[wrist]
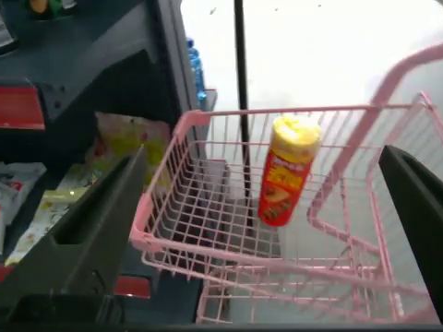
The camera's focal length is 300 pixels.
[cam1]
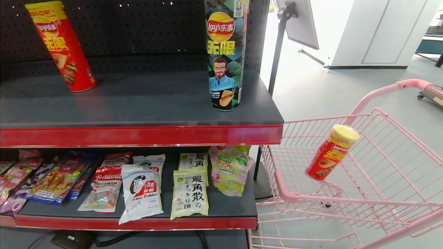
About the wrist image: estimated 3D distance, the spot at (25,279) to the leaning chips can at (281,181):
417 mm
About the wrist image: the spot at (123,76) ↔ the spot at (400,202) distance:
564 mm
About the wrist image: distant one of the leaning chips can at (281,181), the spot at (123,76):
the spot at (123,76)
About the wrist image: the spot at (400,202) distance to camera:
103 mm
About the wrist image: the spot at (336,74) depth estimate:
2075 mm
